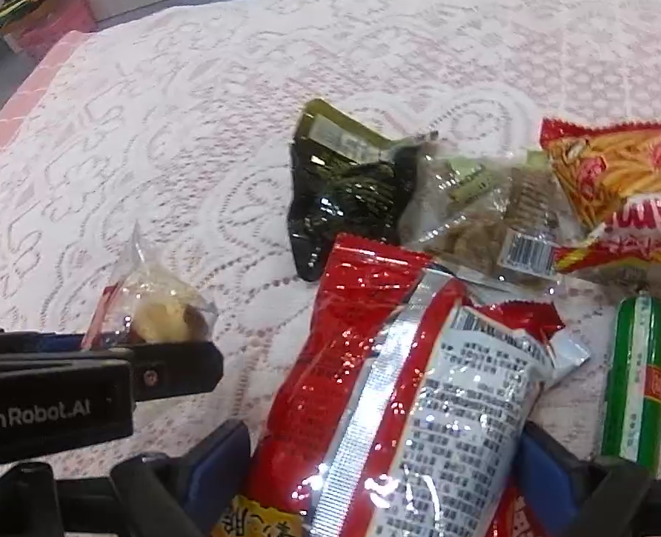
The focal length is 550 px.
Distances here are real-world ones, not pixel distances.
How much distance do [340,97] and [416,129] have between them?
6.8 cm

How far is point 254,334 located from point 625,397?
0.555ft

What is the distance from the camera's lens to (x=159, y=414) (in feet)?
0.851

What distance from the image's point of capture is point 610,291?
0.704ft

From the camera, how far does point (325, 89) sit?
0.365 meters

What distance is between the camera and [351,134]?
0.983 ft

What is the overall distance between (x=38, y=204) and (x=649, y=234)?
432 mm

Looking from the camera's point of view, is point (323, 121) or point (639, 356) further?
point (323, 121)

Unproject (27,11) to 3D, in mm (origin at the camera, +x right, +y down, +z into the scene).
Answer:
(-1127, -947, 1660)

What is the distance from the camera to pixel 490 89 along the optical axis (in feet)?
1.024

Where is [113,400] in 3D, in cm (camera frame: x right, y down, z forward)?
(-5.5, 3.2, 12.9)

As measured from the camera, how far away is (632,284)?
0.203 meters

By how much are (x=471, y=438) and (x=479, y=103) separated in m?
0.243

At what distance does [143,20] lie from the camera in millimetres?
574

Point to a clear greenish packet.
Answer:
[487,215]

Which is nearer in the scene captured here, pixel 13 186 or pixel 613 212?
pixel 613 212

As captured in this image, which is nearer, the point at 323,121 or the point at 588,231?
the point at 588,231

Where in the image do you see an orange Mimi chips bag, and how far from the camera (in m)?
[642,193], 0.184 m

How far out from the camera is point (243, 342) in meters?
0.265

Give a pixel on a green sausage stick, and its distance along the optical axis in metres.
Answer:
(635, 379), 0.172 metres
